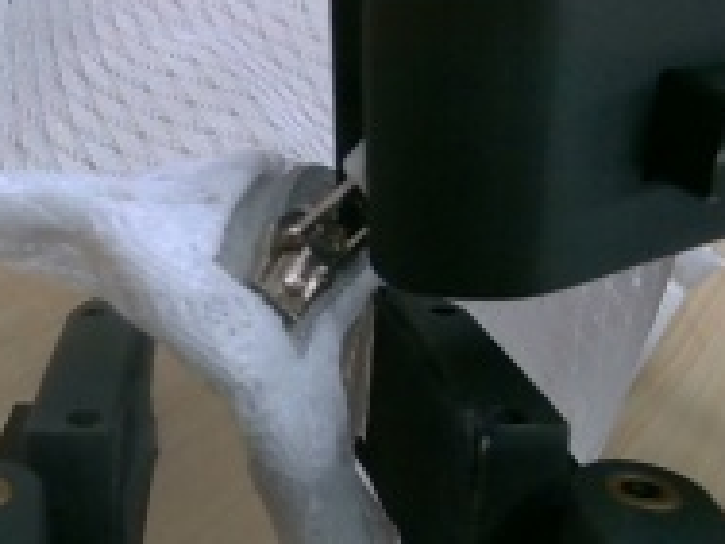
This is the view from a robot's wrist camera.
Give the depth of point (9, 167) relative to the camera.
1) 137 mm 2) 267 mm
1)
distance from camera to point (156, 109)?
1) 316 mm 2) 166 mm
2)
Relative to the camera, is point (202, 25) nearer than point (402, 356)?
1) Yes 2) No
2)
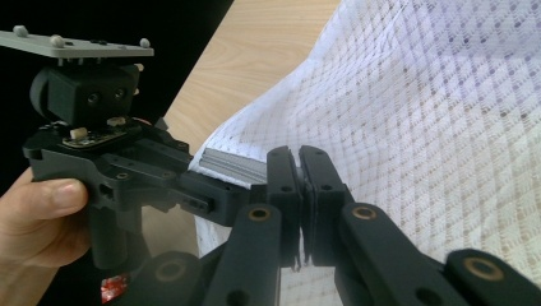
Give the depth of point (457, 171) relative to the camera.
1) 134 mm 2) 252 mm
1)
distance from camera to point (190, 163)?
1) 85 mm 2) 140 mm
2)
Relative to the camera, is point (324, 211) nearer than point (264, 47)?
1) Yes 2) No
1)
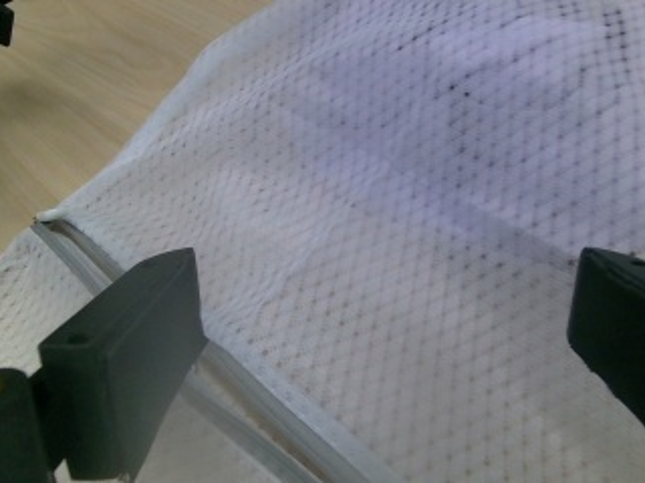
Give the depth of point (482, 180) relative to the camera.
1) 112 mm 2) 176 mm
2)
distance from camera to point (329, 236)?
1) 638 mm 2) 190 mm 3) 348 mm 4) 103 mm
2)
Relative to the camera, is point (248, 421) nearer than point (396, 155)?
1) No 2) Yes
2)
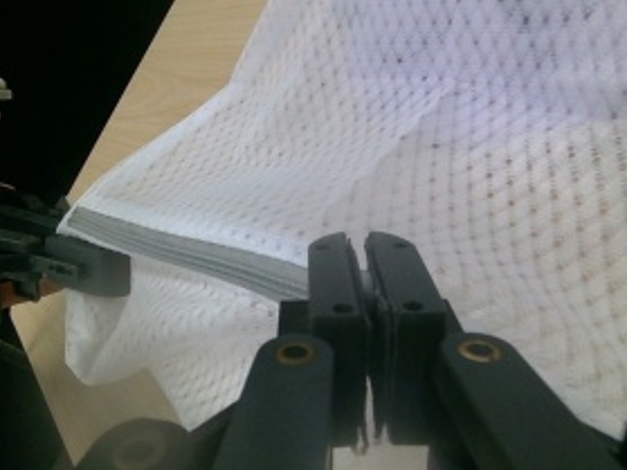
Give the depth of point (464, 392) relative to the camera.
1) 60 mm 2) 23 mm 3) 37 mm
1)
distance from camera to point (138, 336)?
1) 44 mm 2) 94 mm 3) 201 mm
3)
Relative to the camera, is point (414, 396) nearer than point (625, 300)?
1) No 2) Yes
2)
